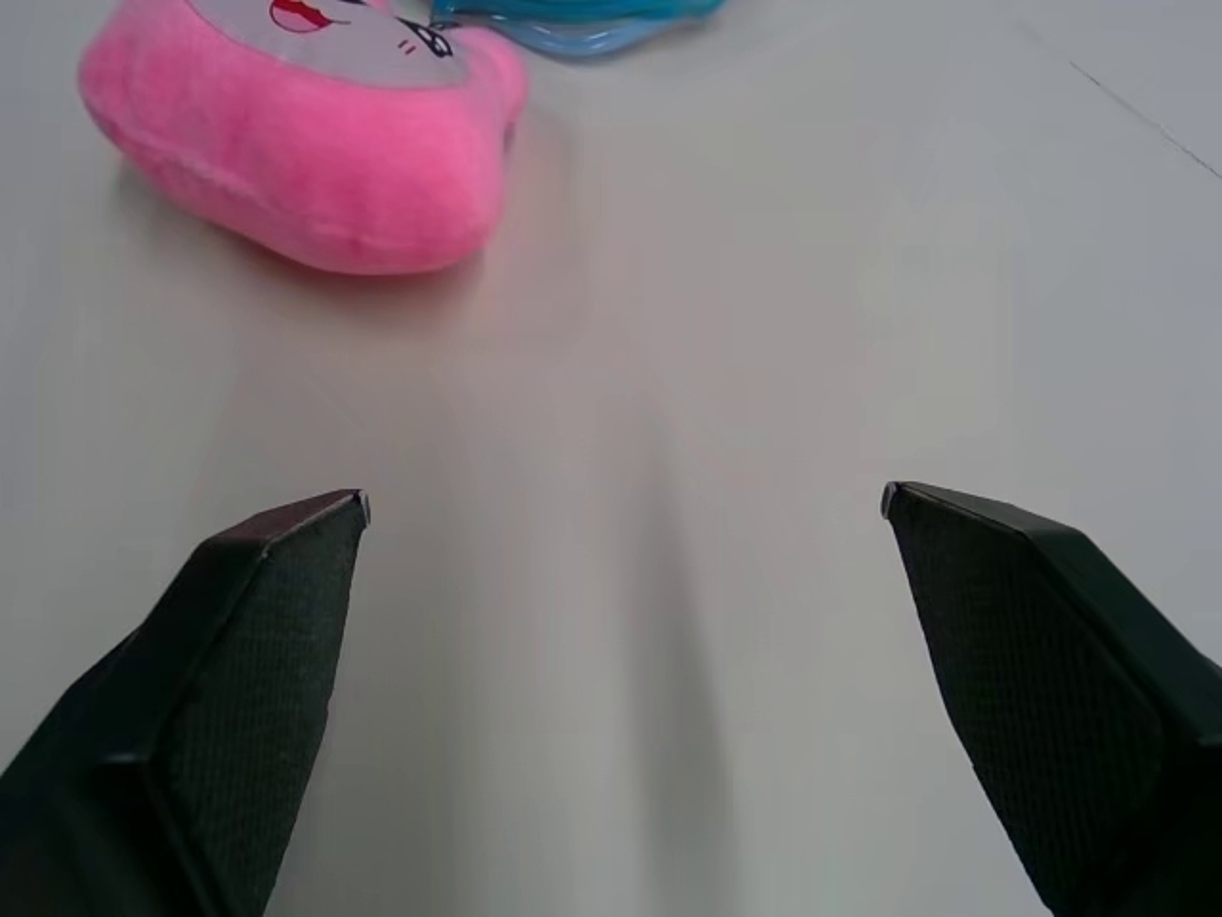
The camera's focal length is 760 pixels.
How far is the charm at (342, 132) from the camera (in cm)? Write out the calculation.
Actual size: about 9.6 cm
Opposite edges: (80, 75), (503, 168)
Apparent size = sqrt((503 - 80)^2 + (168 - 75)^2) = 433 px
Distance = focal length * actual size / apparent size = 760 * 9.6 / 433 = 16.8 cm
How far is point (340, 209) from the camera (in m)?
0.163
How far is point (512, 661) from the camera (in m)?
0.152
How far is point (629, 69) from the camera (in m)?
0.259
